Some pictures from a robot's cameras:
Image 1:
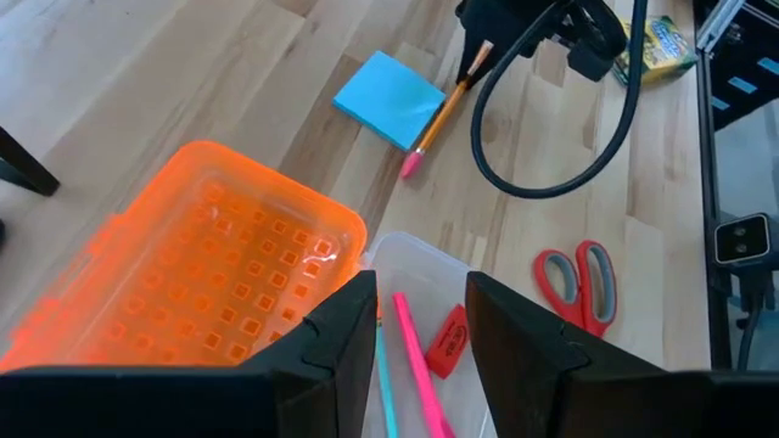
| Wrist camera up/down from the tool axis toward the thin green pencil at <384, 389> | Down |
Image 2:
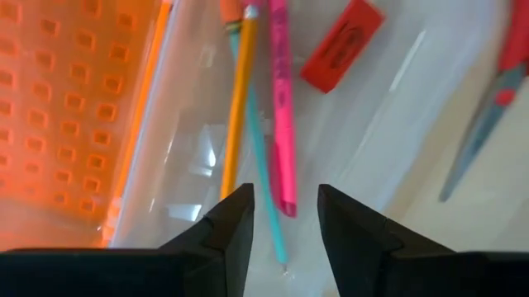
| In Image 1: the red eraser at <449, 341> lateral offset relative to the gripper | Right: 30 millimetres |
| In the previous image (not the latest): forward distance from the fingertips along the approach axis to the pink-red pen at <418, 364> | 121 millimetres |
